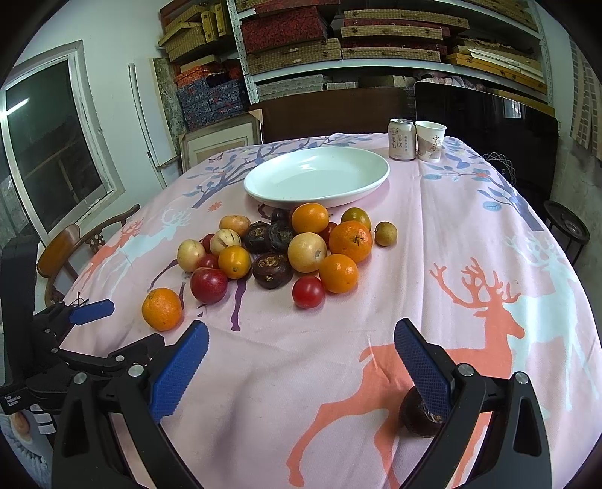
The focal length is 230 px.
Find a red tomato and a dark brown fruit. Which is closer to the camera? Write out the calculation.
Red tomato: at (308, 289), depth ≈ 20.2 cm
Dark brown fruit: at (272, 270), depth ≈ 23.2 cm
Depths: 20.2 < 23.2
Answer: red tomato
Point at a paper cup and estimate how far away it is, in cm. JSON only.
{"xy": [429, 133], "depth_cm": 37.9}
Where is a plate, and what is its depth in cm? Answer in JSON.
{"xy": [329, 175], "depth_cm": 41.7}
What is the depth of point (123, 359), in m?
0.111
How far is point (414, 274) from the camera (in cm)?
21.5
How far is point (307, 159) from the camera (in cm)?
47.8
